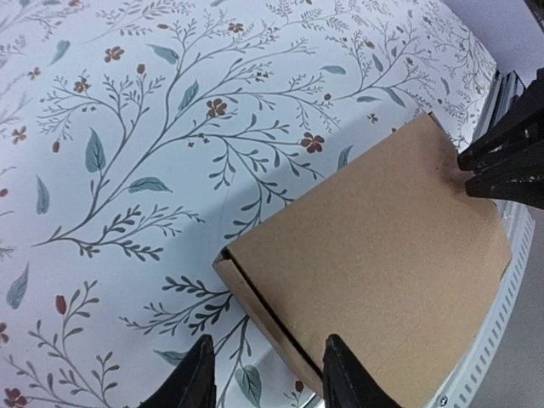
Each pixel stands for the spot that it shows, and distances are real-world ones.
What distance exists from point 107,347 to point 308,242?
13.0cm

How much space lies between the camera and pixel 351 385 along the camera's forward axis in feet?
0.207

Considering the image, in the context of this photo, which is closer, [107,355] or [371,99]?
[107,355]

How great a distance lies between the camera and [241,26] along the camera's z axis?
222mm

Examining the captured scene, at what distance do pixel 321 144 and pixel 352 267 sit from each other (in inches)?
4.30

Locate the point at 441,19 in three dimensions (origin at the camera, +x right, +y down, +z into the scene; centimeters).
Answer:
(28.2, -29.6, 35.5)

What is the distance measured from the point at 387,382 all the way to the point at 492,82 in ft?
1.596

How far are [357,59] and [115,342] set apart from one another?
30.3cm

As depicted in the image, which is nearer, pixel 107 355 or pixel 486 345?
pixel 107 355

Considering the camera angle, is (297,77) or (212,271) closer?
(212,271)

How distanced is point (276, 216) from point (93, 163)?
0.402ft

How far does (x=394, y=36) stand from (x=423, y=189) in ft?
0.772

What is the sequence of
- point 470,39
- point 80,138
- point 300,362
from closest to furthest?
point 300,362 < point 80,138 < point 470,39

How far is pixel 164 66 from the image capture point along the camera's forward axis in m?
0.191

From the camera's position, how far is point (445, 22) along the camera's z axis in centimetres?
35.7

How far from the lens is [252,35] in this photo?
0.728 feet

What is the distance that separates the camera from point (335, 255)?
0.130m

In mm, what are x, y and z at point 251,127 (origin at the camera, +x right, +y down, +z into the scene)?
(-13, -50, 198)

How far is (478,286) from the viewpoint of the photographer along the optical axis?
0.147 meters

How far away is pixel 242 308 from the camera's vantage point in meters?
0.164

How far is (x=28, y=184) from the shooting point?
14.3 centimetres

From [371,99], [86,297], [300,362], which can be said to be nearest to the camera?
[300,362]

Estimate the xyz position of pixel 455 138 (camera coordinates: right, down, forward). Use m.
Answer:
(0.202, -0.066, 0.267)
